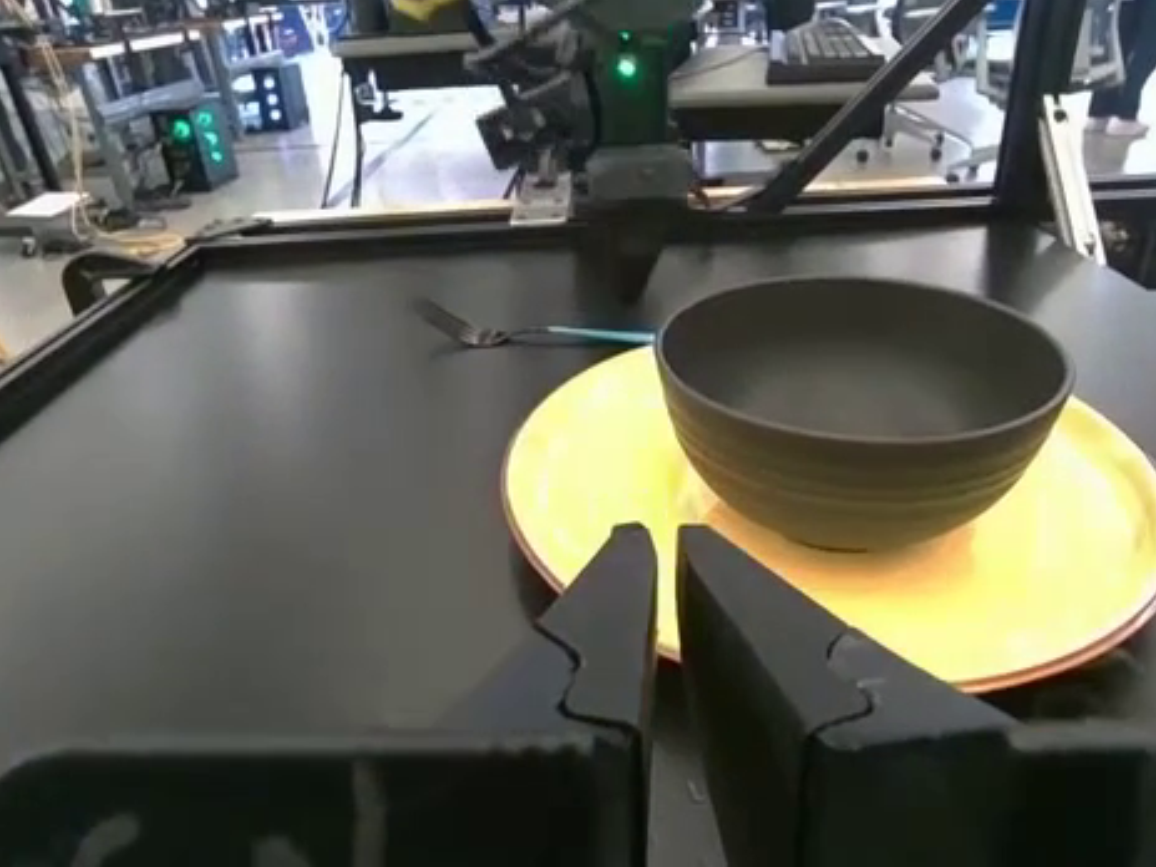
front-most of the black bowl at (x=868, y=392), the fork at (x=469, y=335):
the black bowl
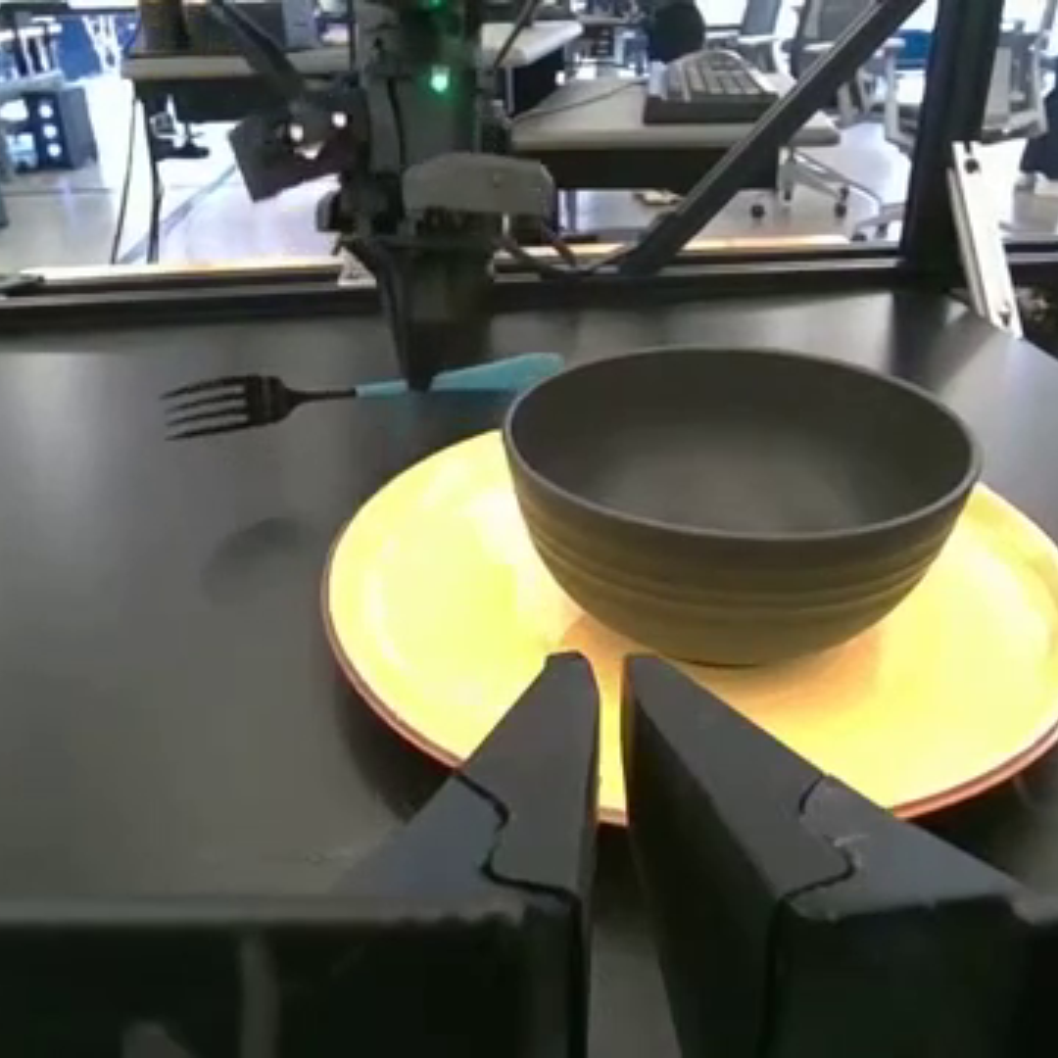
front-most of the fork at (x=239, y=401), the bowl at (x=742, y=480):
the bowl
